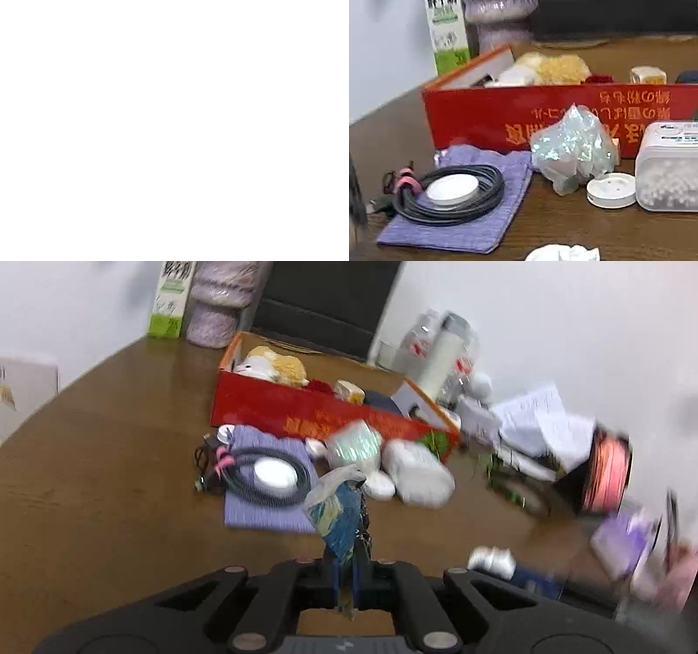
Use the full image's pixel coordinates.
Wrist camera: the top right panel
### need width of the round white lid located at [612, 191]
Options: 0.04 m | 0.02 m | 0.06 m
0.04 m

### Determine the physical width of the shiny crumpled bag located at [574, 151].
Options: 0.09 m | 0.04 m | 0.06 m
0.06 m

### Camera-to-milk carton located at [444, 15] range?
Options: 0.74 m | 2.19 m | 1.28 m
0.74 m

